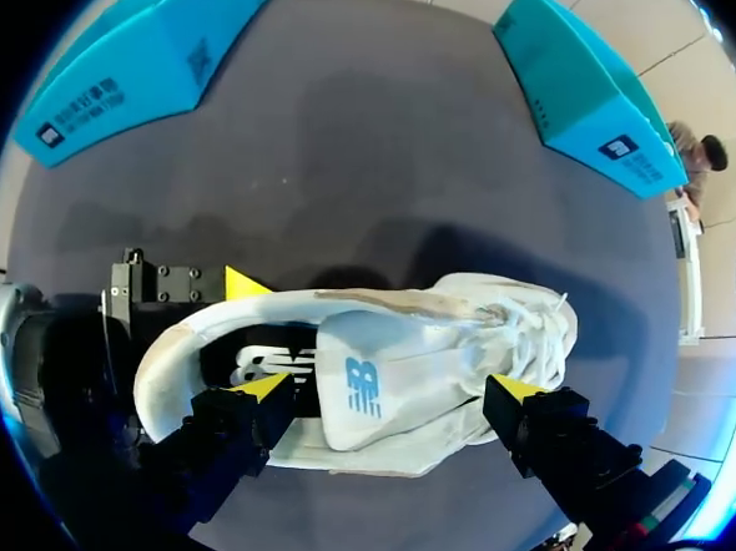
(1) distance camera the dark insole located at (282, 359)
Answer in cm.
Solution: Approximately 14.4 centimeters.
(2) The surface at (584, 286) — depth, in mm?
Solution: Approximately 238 millimeters.
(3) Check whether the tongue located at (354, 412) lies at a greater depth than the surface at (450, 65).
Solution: No.
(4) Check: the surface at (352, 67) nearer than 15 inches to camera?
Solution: Yes.
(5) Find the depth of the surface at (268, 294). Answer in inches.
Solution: Approximately 3.8 inches.
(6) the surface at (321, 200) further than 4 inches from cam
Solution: Yes.
